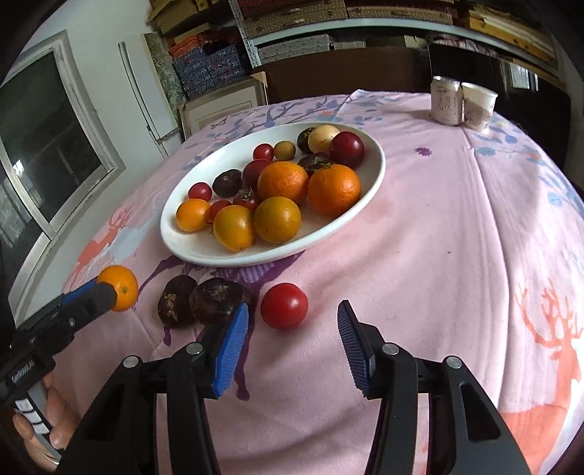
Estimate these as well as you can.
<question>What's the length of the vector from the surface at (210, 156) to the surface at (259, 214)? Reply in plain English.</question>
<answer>About 19.8 cm apart.</answer>
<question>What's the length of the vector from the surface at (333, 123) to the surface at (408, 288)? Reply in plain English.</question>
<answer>About 23.8 cm apart.</answer>
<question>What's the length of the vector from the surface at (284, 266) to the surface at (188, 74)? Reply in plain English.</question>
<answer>About 166.7 cm apart.</answer>
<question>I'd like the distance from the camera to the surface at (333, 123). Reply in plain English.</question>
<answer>26.9 cm.</answer>
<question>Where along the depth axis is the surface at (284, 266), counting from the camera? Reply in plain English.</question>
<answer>The surface at (284, 266) sits about 18.0 cm away.</answer>
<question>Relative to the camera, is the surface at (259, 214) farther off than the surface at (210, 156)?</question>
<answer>no</answer>
